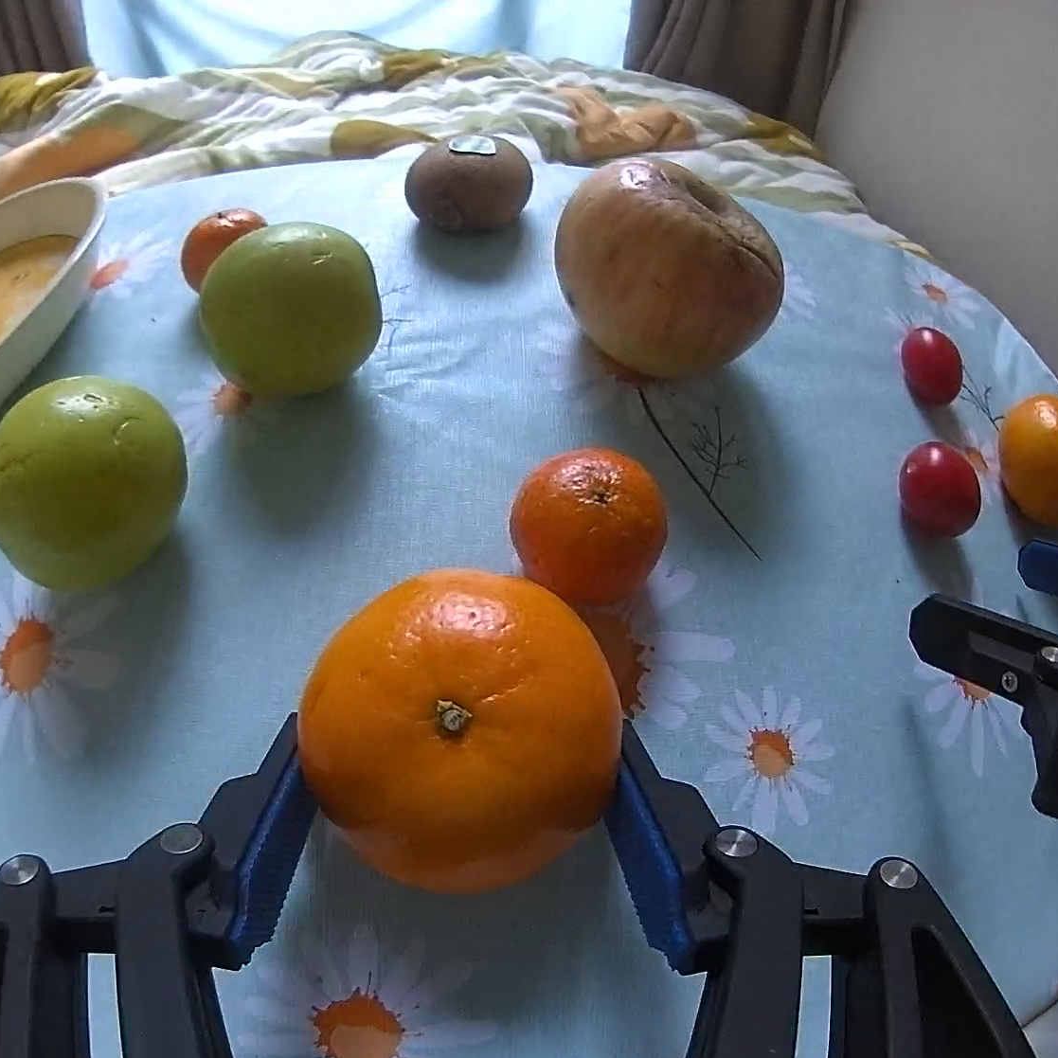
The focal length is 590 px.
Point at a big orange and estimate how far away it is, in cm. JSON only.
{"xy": [457, 720], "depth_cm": 8.6}
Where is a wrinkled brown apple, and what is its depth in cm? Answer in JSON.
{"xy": [672, 276], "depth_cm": 12.8}
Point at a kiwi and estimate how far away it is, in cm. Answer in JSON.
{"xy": [462, 186], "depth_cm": 18.3}
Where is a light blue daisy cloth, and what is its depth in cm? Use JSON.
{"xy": [378, 1053], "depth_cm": 9.4}
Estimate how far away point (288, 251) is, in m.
0.13
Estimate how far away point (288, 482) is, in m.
0.16
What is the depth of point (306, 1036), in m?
0.10
